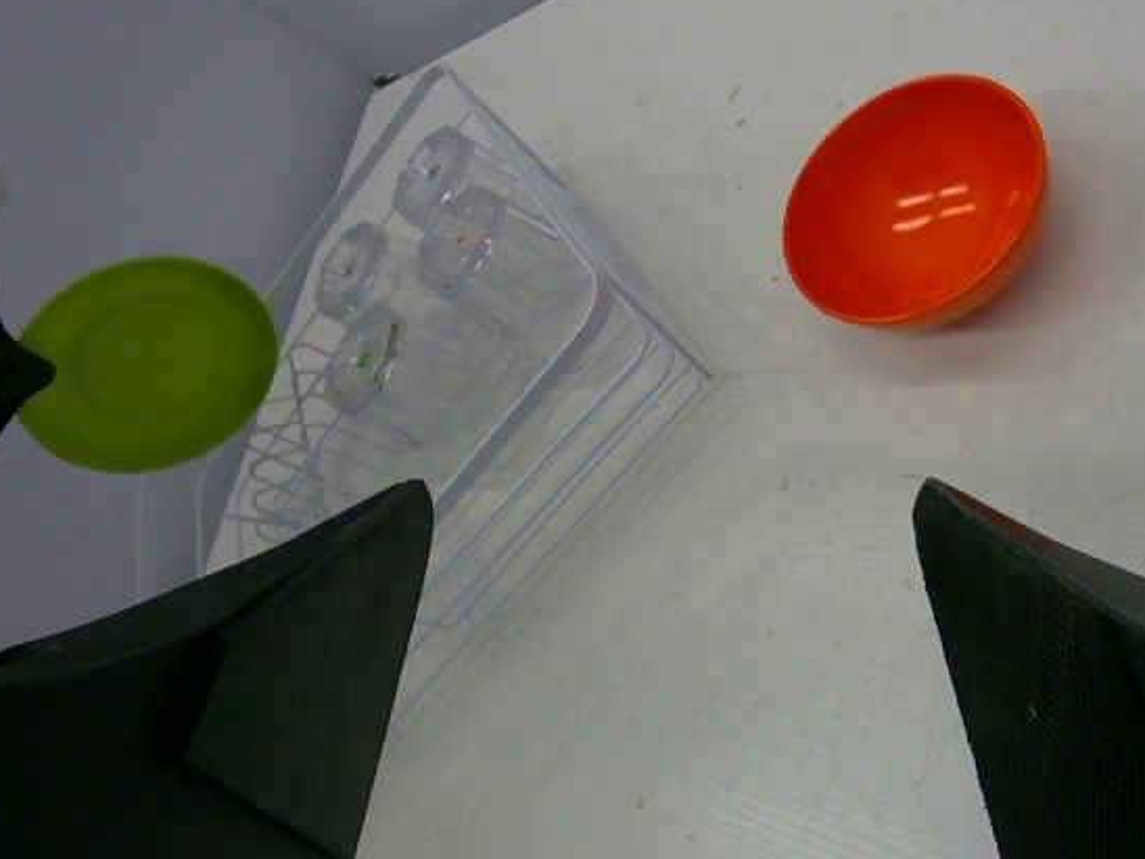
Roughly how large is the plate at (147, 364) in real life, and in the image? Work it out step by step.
True size ≈ 13.3 cm
Opposite edges: (148, 258), (148, 471)
Apparent size = 471 - 258 = 213 px
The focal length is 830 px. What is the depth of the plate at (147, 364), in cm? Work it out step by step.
Depth = focal length × true size / apparent size = 830 × 13.3 / 213 = 51.8 cm
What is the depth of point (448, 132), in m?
0.502
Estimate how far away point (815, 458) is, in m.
0.380
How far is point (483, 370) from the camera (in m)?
0.500
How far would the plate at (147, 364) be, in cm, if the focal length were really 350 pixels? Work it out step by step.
Depth = focal length × true size / apparent size = 350 × 13.3 / 213 = 21.9 cm
